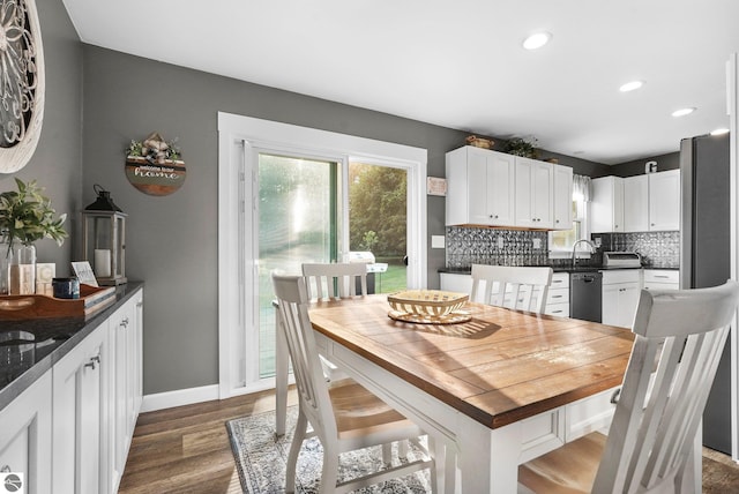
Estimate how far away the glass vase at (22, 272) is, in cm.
127.7
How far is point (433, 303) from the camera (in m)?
1.56
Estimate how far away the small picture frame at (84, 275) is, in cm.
166.4
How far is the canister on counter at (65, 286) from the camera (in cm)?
124.1
